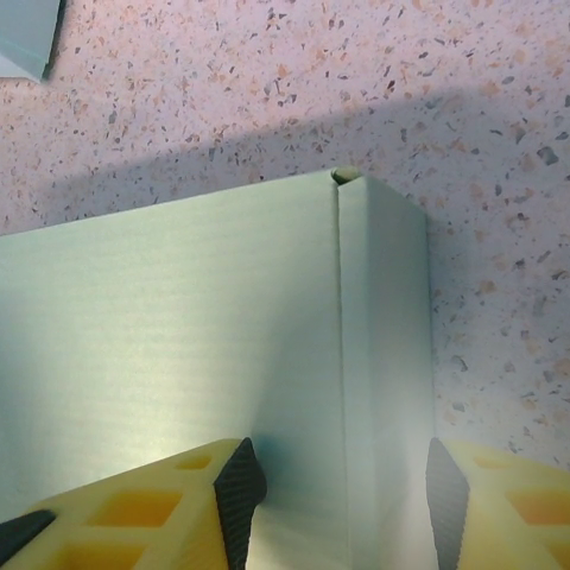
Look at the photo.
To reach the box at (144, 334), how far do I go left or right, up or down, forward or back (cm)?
left 4.6 cm, up 1.5 cm, forward 2.4 cm
